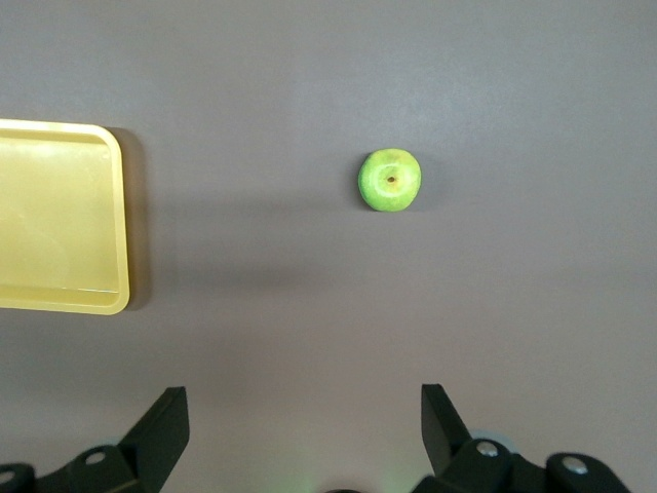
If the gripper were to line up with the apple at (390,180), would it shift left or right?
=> right
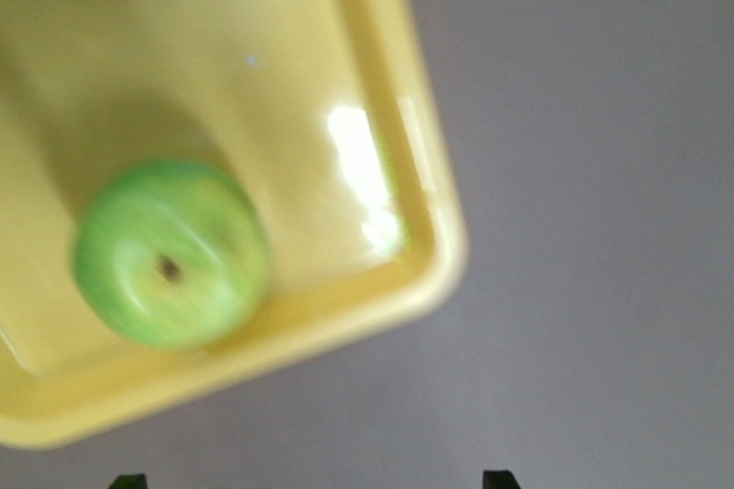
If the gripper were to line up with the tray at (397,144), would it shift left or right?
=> right
